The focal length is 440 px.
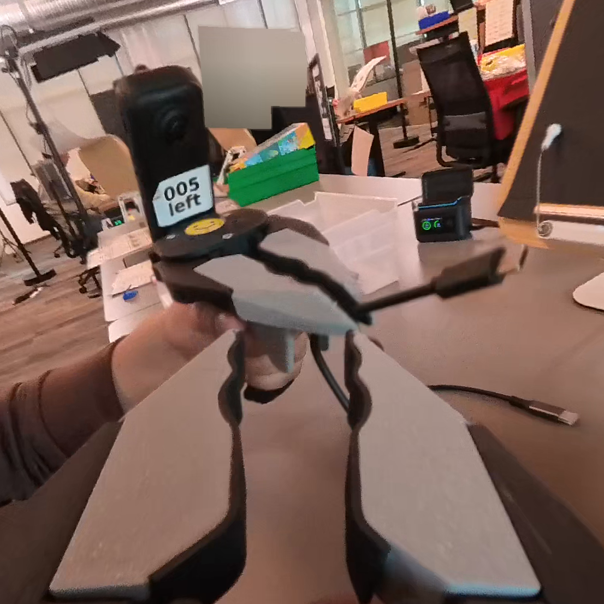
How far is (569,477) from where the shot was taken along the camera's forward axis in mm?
258

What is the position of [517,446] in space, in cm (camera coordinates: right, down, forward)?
(14.7, 10.2, 29.0)

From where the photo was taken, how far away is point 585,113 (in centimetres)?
38.8

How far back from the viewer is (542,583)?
5.8 centimetres

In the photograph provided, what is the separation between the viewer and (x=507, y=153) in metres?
2.697

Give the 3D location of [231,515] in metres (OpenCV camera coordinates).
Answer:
(-0.012, 0.036, 0.068)

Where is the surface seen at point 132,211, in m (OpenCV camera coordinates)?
(-0.725, -0.354, 1.964)

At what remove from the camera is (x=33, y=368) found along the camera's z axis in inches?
110.09

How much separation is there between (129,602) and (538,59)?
1091 millimetres

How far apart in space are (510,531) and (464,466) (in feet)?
0.049

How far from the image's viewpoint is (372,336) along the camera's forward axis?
19.14 inches

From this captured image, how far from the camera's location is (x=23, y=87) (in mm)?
1616

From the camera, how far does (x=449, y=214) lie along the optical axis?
0.666m

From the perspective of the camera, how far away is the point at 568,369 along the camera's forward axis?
0.351m
